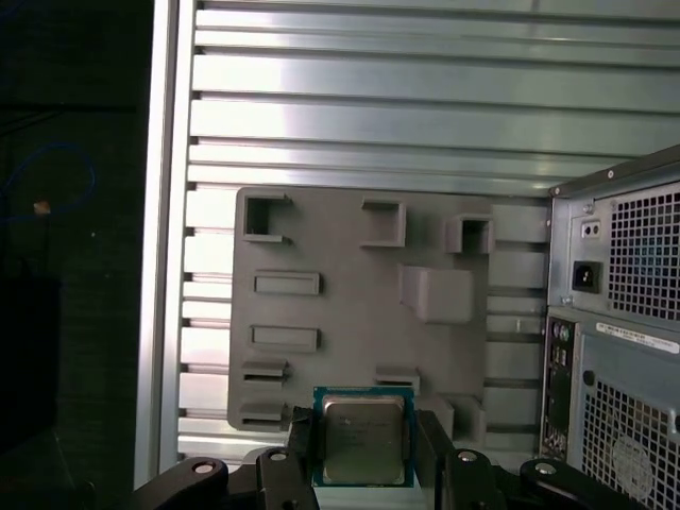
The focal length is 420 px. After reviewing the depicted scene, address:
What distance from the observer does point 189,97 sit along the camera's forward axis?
1.203ft

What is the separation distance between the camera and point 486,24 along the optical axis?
14.34 inches

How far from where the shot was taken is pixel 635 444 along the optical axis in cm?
24.3

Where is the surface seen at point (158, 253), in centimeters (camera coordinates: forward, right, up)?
(36.7, -15.9, 0.6)

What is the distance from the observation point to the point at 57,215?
47.96 inches

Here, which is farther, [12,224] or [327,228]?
[12,224]

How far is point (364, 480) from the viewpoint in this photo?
0.152 meters

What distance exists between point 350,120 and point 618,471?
32.0 cm

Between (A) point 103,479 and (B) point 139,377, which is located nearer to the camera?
(B) point 139,377

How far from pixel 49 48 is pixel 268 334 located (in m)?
1.355

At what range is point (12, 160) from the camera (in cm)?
121.3

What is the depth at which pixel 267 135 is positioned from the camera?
36.7 centimetres

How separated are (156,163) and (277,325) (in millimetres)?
177

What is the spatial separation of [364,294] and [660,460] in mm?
217

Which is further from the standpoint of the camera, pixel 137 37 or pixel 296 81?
pixel 137 37

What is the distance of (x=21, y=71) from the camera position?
3.982 feet

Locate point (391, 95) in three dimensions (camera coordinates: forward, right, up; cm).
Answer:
(36.5, 4.5, 14.4)

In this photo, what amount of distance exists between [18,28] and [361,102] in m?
1.388

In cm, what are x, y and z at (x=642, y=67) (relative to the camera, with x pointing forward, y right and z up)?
(36.3, 26.4, 16.9)

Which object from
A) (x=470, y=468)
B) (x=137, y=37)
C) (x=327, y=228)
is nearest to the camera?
(x=470, y=468)

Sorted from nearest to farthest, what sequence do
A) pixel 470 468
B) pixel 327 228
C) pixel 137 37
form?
pixel 470 468, pixel 327 228, pixel 137 37

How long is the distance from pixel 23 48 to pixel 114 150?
39.8cm

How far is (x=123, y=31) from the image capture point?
1.212 metres
